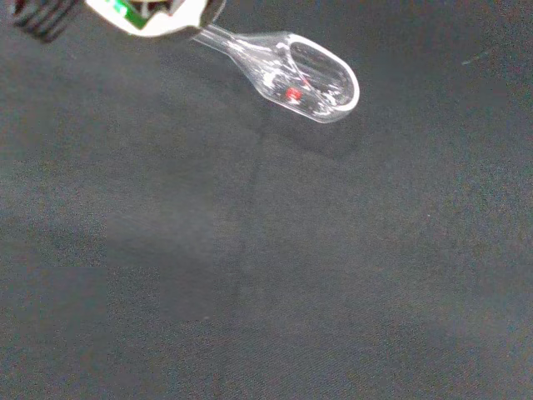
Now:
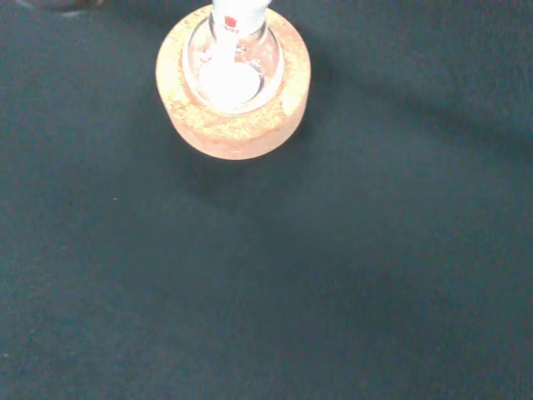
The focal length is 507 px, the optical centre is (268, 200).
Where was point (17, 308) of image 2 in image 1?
out of view
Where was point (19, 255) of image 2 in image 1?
out of view
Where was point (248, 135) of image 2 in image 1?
out of view
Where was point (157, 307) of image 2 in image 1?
out of view
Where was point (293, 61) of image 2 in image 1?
out of view
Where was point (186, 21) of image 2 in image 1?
out of view
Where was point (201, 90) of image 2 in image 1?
out of view
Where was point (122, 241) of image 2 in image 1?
out of view
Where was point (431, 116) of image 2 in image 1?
out of view
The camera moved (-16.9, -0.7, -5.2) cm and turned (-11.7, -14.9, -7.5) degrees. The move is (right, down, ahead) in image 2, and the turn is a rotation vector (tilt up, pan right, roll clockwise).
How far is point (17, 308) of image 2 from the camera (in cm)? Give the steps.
Match in image 1: out of view, so can't triangulate
Depth by eye ≈ 25.5 cm
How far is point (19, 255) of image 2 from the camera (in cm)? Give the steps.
Match in image 1: out of view, so can't triangulate
Depth by eye ≈ 26.2 cm
